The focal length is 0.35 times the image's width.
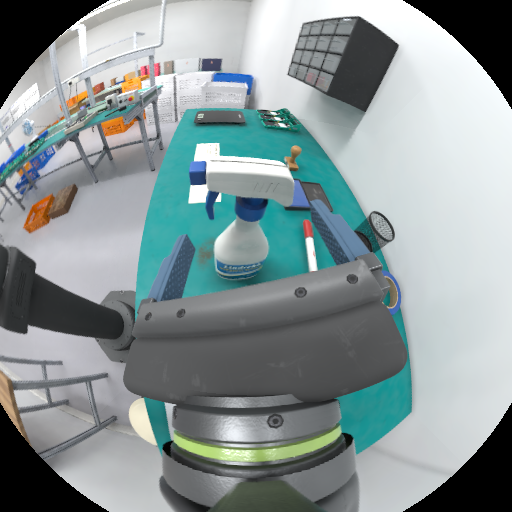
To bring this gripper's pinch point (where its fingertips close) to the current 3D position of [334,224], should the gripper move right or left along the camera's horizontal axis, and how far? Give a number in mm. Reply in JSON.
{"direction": "right", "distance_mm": 58}

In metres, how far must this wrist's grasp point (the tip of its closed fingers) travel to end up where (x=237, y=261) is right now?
0.101

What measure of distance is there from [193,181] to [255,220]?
0.247ft

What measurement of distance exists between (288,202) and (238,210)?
0.050 meters

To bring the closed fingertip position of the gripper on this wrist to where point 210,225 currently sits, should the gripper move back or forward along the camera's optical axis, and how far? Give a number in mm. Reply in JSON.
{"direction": "forward", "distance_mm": 210}

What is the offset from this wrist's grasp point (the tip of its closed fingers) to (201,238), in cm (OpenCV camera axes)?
(-10.3, -0.9, 19.3)

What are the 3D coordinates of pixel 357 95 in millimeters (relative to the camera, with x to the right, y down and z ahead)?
(304, -480, 312)

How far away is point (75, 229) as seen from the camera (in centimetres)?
100.3

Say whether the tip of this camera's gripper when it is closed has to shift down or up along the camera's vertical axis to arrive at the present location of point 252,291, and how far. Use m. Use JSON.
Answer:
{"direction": "down", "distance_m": 0.040}

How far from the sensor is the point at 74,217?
3.429ft

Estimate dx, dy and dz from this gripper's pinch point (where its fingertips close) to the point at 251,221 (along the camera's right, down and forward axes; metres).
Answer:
(0.002, -0.009, 0.028)

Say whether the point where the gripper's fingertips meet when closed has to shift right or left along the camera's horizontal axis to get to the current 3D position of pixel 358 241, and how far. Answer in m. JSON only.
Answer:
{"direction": "right", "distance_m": 0.065}

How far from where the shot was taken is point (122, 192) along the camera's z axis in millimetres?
1251

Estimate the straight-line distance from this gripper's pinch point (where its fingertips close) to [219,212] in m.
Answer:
0.250

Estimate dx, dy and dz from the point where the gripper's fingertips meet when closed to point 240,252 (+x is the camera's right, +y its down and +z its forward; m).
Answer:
(-0.013, 0.022, 0.081)

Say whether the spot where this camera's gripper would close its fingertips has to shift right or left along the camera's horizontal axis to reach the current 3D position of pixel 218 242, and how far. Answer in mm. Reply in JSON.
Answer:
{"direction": "left", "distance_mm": 44}

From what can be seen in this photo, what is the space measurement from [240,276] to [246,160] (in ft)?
0.667

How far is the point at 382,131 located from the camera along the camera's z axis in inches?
13.17

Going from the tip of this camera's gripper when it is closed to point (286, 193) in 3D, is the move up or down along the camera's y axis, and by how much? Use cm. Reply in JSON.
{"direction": "up", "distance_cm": 3.1}

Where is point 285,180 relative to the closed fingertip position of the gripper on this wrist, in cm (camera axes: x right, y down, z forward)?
(3.2, -3.8, -1.2)
